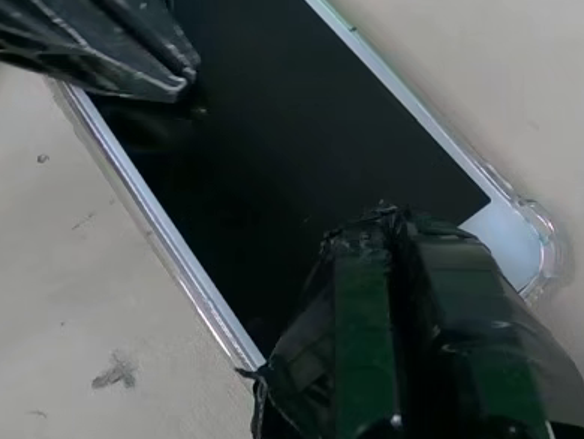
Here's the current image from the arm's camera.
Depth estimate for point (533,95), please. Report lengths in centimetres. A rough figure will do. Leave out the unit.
10
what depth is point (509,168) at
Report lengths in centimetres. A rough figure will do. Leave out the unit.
10
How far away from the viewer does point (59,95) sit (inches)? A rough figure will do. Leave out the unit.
5
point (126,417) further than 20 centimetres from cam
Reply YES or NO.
NO
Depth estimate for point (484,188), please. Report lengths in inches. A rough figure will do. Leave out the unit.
4
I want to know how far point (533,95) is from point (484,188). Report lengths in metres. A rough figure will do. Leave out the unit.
0.02
